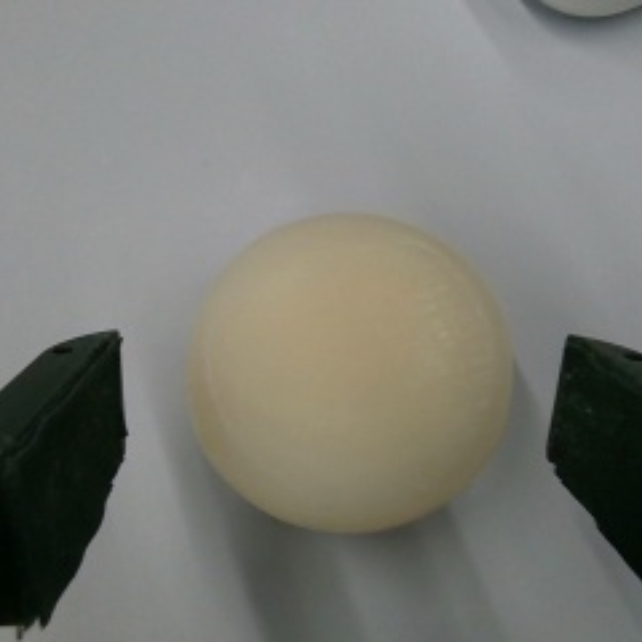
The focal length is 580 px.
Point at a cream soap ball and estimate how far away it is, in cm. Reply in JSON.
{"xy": [349, 378], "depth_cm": 10.8}
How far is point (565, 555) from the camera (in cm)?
13.0
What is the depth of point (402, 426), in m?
0.106
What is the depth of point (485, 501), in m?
0.135
